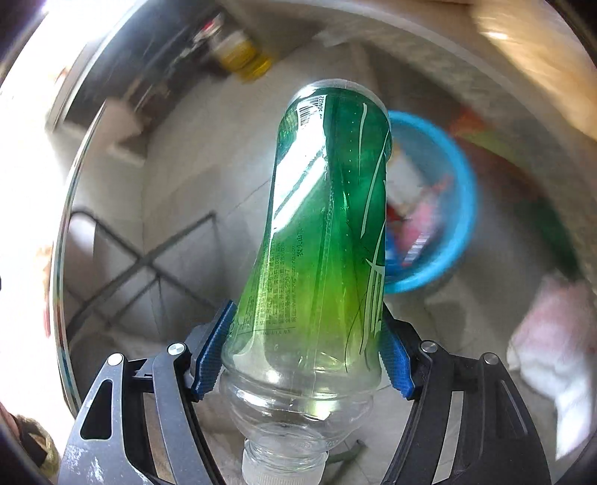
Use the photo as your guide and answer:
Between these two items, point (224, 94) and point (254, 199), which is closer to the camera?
point (254, 199)

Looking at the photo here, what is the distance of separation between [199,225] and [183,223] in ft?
0.398

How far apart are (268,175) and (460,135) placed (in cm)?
52.1

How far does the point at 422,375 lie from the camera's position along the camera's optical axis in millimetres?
63

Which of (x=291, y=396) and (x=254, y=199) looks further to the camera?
(x=254, y=199)

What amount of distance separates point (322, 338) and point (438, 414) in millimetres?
51

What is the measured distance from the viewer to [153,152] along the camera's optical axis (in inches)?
43.16

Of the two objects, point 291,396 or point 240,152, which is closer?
point 291,396

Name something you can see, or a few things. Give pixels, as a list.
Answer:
- basket [447, 209]
- bottle [325, 231]

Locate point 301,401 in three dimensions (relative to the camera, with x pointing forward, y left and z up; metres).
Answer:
(0.072, 0.001, -0.059)

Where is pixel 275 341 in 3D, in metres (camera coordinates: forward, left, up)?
(0.082, 0.011, -0.037)

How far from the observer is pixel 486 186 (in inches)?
14.48

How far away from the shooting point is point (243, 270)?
2.051 ft

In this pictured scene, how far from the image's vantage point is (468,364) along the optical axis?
0.204 ft

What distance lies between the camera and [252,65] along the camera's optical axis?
0.763 meters

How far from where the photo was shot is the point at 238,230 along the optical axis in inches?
25.97

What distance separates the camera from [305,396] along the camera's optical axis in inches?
2.86

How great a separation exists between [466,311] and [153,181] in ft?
4.569
